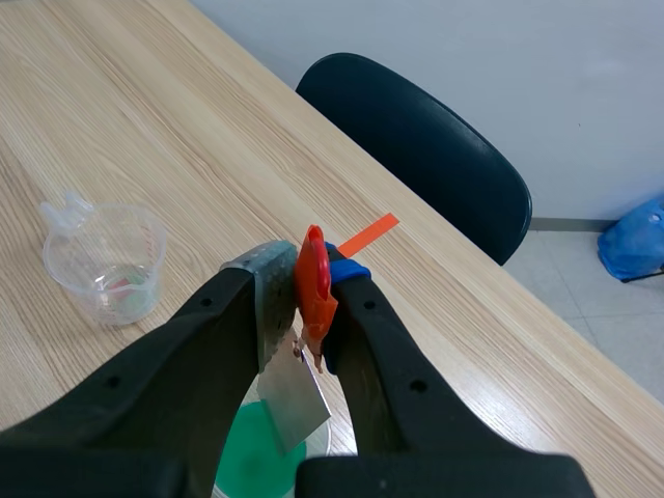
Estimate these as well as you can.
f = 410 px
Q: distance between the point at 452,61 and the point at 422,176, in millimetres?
521 mm
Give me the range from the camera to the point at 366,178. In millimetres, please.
586 mm
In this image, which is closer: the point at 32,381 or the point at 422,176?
The point at 32,381
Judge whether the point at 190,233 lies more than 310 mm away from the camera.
Yep
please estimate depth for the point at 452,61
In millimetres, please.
976 mm
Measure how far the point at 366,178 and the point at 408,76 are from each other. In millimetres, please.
533 mm
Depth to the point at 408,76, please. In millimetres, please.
991 mm
